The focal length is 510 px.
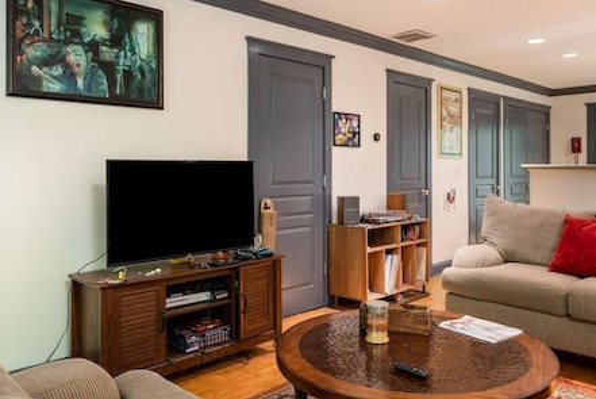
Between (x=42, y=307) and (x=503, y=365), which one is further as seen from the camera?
(x=42, y=307)

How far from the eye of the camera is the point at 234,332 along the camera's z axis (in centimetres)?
322

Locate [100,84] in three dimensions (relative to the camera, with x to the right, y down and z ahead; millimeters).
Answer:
(-1141, -671, 3053)

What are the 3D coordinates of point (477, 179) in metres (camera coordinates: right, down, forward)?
(2.26, -0.25, 6.27)

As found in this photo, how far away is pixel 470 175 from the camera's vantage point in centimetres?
614

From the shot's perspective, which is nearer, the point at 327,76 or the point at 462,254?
the point at 462,254

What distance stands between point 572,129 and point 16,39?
24.8 feet

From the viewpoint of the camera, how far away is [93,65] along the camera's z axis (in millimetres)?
3019

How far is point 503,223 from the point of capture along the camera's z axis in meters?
3.77

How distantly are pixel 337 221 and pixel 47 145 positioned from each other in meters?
2.37

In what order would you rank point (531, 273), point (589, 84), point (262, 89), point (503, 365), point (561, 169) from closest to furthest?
point (503, 365) < point (531, 273) < point (262, 89) < point (561, 169) < point (589, 84)

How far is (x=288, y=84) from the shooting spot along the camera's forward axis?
13.3 feet

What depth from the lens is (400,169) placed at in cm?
515

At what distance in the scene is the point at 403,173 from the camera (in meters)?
5.19

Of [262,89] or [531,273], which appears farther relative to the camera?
[262,89]

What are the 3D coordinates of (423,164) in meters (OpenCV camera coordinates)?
(1.36, -0.38, 5.44)

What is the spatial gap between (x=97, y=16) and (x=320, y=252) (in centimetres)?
244

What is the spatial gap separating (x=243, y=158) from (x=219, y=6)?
108 cm

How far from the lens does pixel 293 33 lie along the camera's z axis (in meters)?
4.09

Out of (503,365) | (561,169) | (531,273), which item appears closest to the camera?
(503,365)

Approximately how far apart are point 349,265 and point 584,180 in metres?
2.28

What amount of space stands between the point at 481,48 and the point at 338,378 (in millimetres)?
4385

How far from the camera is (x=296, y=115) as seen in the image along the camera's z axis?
4.13m
